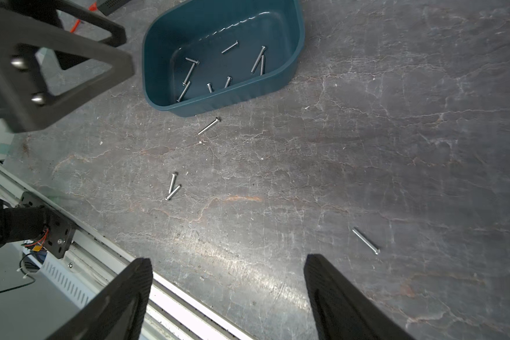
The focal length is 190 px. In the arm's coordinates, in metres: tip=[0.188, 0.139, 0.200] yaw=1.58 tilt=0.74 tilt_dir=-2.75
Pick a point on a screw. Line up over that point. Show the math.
Screw: at (263, 48)
Going straight down, the gripper lands at: (272, 230)
Gap right in the image: about -0.001 m
Gap up in the image: about 0.263 m
Image right, in the arm's axes = (cos(yaw), sin(yaw)) = (cos(1.58), sin(1.58)) = (-0.009, 1.000)
Image up, in the arm's axes = (-sin(yaw), cos(yaw)) = (-1.000, -0.009)
Move = gap right * image right + gap up * image up = -0.001 * (-0.009, 1.000) + 0.263 * (-1.000, -0.009) = (-0.263, -0.003) m
Goal = tip + move = (0.188, 0.139) + (-0.263, -0.003) = (-0.075, 0.136) m
Distance to move = sqrt((-0.263)^2 + (-0.003)^2) = 0.263 m
Lined up already (within 0.02 m)? 0.263 >= 0.02, so no
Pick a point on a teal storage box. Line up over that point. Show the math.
Teal storage box: at (204, 25)
Going straight down, the gripper lands at: (272, 230)
Gap right in the image: about -0.102 m
Gap up in the image: about 0.321 m
Image right, in the arm's axes = (cos(yaw), sin(yaw)) = (cos(1.58), sin(1.58)) = (-0.009, 1.000)
Image up, in the arm's axes = (-sin(yaw), cos(yaw)) = (-1.000, -0.009)
Move = gap right * image right + gap up * image up = -0.102 * (-0.009, 1.000) + 0.321 * (-1.000, -0.009) = (-0.320, -0.105) m
Goal = tip + move = (0.188, 0.139) + (-0.320, -0.105) = (-0.132, 0.034) m
Distance to move = sqrt((-0.320)^2 + (-0.105)^2) = 0.337 m
Lined up already (within 0.02 m)? 0.337 >= 0.02, so no
